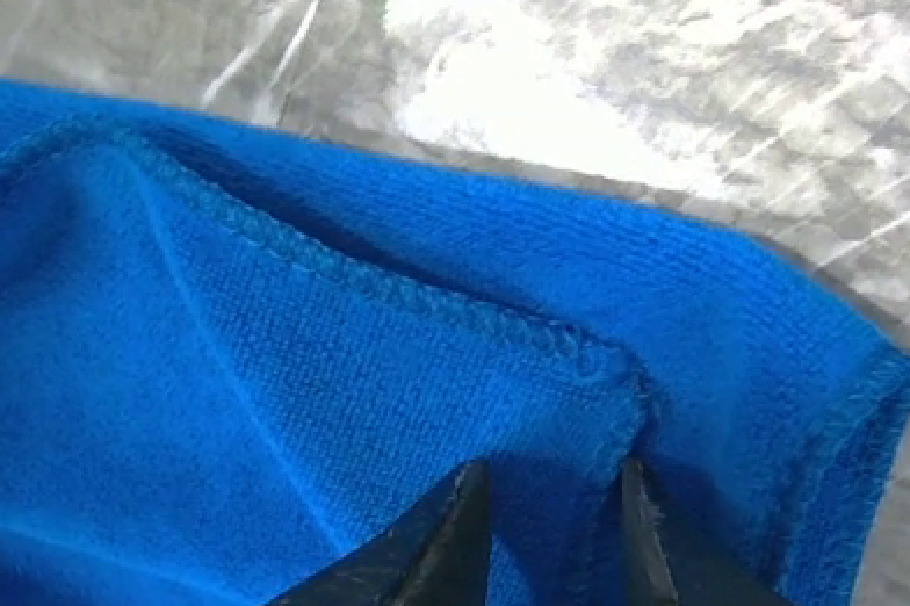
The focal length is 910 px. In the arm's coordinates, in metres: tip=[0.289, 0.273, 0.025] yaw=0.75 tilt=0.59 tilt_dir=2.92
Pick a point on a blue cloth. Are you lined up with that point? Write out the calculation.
Blue cloth: at (156, 354)
Spot straight below the gripper: (551, 486)
Error right in the picture ≈ -0.080 m
Error up in the picture ≈ 0.013 m
Picture right, in the arm's axes = (cos(yaw), sin(yaw)) = (cos(0.75), sin(0.75)) = (0.732, 0.682)
Picture up, in the arm's axes = (-sin(yaw), cos(yaw)) = (-0.682, 0.732)
Move = error right × picture right + error up × picture up = -0.080 × (0.732, 0.682) + 0.013 × (-0.682, 0.732) = (-0.067, -0.045) m
Target = tip + move = (0.289, 0.273) + (-0.067, -0.045) = (0.222, 0.228) m
Distance to move = √((-0.067)² + (-0.045)²) = 0.081 m
Lined up (within 0.02 m)? 0.081 ≥ 0.02, so no
